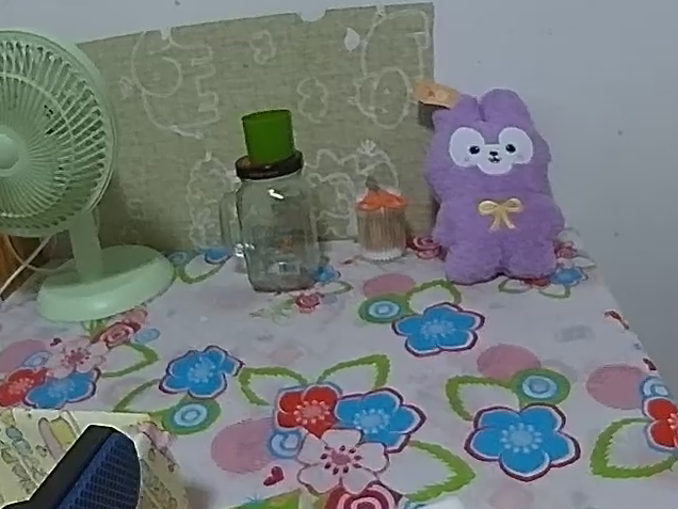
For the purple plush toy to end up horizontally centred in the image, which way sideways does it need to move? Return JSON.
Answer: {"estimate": "left"}
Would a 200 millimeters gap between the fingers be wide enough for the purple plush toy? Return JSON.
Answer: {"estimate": true}
